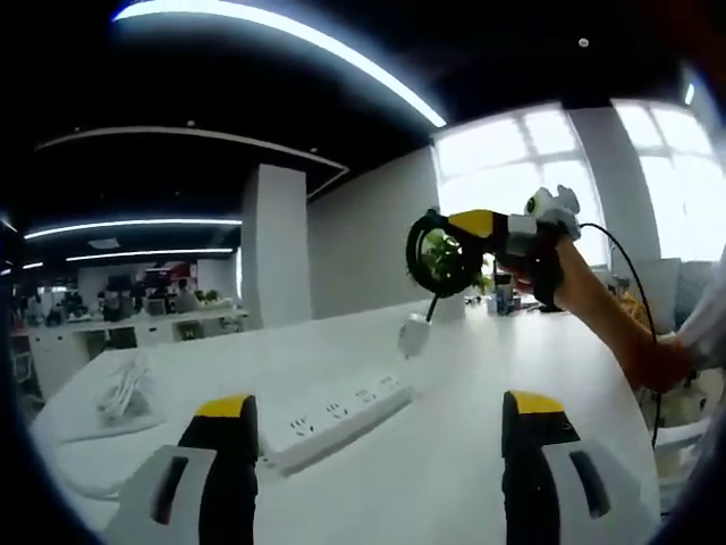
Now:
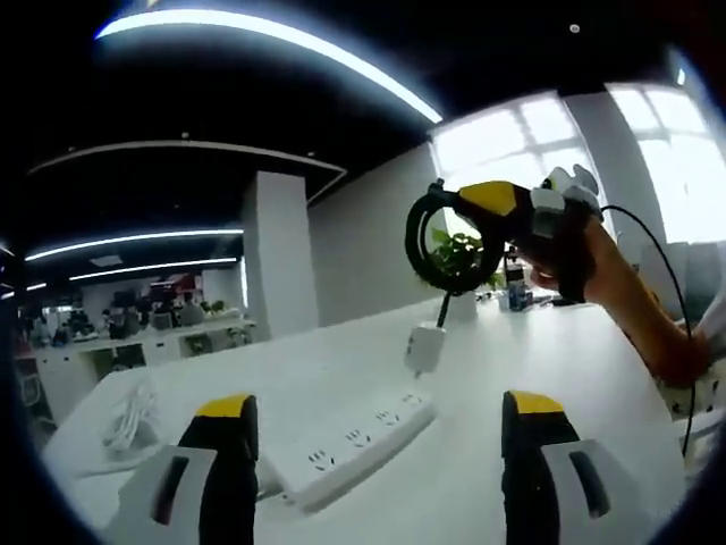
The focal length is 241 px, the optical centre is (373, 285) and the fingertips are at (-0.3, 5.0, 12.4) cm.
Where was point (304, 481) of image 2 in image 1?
[284, 444]
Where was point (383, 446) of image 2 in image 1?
[361, 419]
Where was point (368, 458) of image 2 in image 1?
[346, 428]
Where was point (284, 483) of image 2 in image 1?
[266, 446]
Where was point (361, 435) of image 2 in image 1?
[339, 408]
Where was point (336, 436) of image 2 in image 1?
[317, 406]
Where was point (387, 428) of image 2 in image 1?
[364, 404]
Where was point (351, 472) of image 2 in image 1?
[330, 440]
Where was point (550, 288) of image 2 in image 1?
[529, 294]
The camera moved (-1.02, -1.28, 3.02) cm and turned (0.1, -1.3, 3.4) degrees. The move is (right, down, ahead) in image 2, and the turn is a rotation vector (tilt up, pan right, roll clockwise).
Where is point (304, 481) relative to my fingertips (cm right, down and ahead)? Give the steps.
Match in image 1: (284, 444)
Lens distortion: too large to triangulate
Depth ≈ 14.0 cm
Right of the camera ≈ -5.6 cm
Down from the camera ≈ 15.9 cm
Offset = (right, down, depth) - fingertips = (-5.6, 15.9, 14.0) - (-0.3, 5.0, 12.4) = (-5.3, 10.9, 1.6) cm
Between the fingers? no
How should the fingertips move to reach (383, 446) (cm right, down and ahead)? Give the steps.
Match in image 1: (361, 419)
Lens distortion: too large to triangulate
Depth ≈ 19.7 cm
Right of the camera ≈ 1.0 cm
Down from the camera ≈ 15.8 cm
Offset = (right, down, depth) - fingertips = (1.0, 15.8, 19.7) - (-0.3, 5.0, 12.4) = (1.3, 10.8, 7.3) cm
Between the fingers? no
